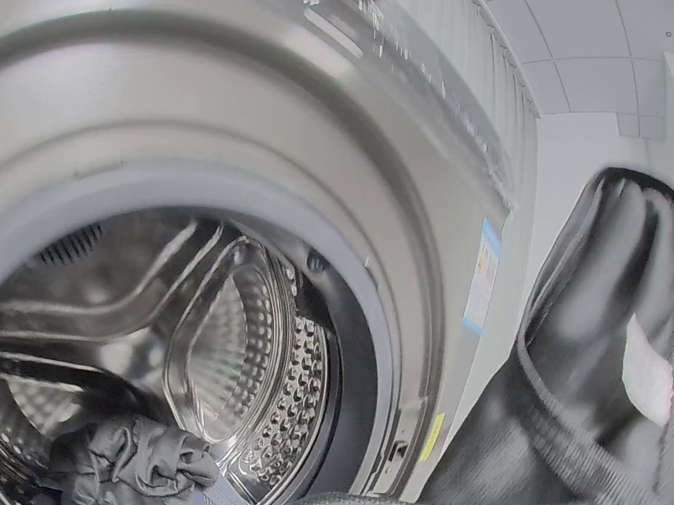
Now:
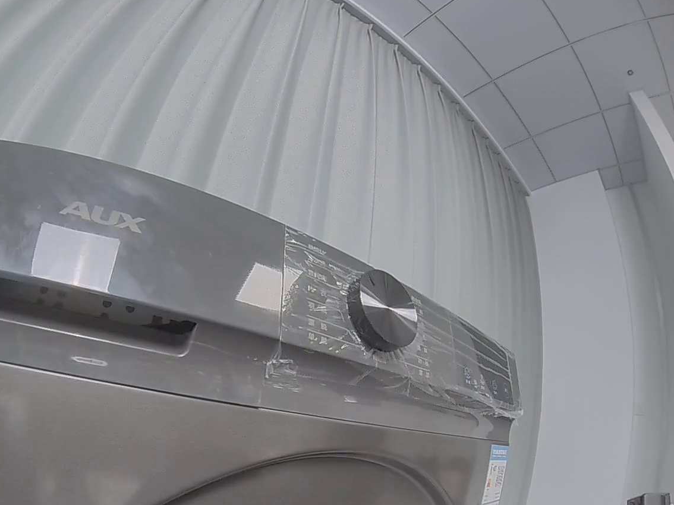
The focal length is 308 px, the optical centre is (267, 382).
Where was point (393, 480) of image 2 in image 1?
[363, 147]
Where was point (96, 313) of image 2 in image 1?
out of view
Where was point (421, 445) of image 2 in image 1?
[400, 127]
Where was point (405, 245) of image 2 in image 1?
hidden
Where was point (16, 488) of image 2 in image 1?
out of view
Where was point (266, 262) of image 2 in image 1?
out of view
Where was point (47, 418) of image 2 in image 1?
out of view
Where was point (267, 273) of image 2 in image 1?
out of view
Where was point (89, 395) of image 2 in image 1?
out of view
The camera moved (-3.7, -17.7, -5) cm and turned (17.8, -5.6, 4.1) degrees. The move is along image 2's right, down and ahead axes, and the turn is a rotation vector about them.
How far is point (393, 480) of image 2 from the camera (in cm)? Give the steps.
Same point in image 1: (363, 147)
Lens distortion: too large to triangulate
Depth ≈ 23.9 cm
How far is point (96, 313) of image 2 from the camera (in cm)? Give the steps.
Same point in image 1: out of view, so can't triangulate
Depth ≈ 13.9 cm
